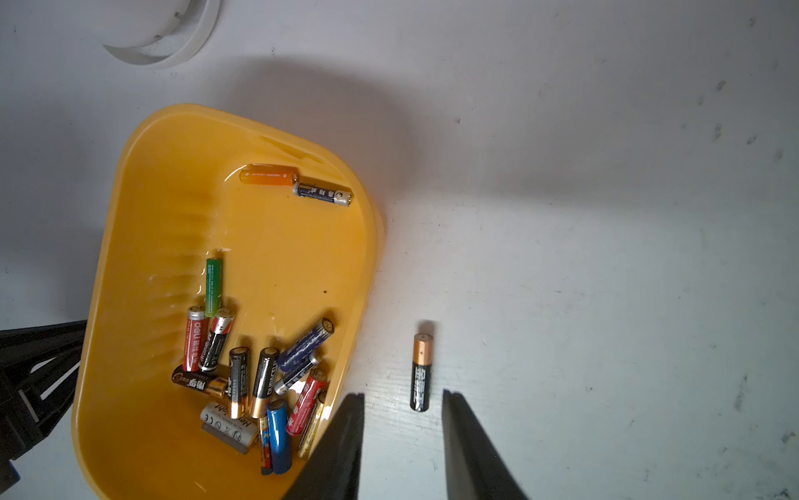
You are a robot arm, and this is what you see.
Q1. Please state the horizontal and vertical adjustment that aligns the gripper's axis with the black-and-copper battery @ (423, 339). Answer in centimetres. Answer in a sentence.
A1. It's 1.5 centimetres to the right and 4.9 centimetres down in the gripper's frame.

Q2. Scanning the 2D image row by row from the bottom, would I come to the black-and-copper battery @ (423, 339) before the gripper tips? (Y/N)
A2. N.

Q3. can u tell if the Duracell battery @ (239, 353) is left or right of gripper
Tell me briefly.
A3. Should be left.

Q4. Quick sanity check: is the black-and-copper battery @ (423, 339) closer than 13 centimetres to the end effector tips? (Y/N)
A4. Y

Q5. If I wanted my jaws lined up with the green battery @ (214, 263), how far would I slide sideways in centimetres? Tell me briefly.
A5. Should be 14.5 centimetres to the left.

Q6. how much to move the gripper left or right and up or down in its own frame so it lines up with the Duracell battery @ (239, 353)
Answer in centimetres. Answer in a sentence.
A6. The sideways and vertical offset from the gripper's axis to the Duracell battery @ (239, 353) is 12.4 centimetres to the left and 7.6 centimetres down.

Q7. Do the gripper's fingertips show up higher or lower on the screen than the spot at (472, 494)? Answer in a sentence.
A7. The gripper's fingertips are higher in the image.

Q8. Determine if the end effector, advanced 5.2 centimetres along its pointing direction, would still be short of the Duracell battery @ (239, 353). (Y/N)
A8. Y

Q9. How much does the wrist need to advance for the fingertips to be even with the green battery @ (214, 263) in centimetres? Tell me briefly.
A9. Roughly 12.7 centimetres ahead of the tips.

